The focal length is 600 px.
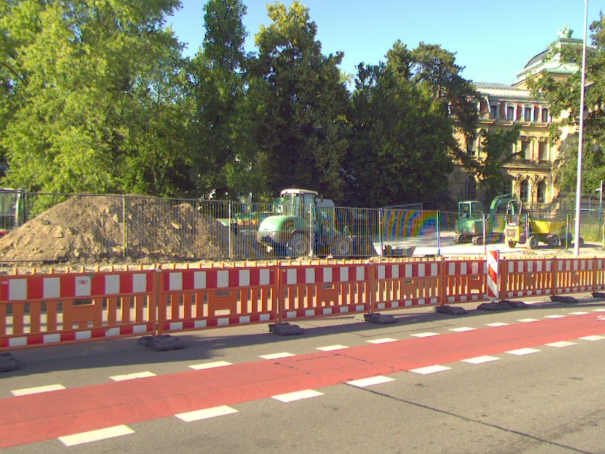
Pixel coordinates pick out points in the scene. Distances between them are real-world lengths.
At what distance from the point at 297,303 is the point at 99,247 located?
7686mm

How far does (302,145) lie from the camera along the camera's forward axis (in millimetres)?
44751

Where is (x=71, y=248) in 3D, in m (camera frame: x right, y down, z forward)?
(-6.56, 0.59, 16.79)

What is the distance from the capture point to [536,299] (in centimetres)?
1460

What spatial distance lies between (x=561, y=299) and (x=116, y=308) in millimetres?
10561

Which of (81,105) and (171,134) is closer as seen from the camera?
(81,105)

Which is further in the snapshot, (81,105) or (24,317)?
(81,105)

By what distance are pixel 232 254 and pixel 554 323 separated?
11406 millimetres

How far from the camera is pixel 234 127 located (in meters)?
39.5

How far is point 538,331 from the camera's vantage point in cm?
965

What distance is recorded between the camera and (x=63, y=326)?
914 cm

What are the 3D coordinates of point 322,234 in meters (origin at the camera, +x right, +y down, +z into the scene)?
(0.77, 0.30, 24.16)

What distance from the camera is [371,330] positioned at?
967cm

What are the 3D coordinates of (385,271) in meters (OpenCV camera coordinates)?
(1.59, 0.82, 11.47)

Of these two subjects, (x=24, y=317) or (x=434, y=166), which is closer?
(x=24, y=317)

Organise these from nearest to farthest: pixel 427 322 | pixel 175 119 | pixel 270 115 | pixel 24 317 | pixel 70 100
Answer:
pixel 24 317
pixel 427 322
pixel 70 100
pixel 270 115
pixel 175 119

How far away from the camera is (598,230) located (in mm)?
38955

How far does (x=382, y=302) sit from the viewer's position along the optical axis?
1140 centimetres

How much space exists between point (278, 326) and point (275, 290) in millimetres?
4381

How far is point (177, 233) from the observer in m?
19.5

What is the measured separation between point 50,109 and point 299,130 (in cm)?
1764

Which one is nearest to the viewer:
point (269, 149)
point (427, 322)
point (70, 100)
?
point (427, 322)

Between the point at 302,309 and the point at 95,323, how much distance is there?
3.41 meters
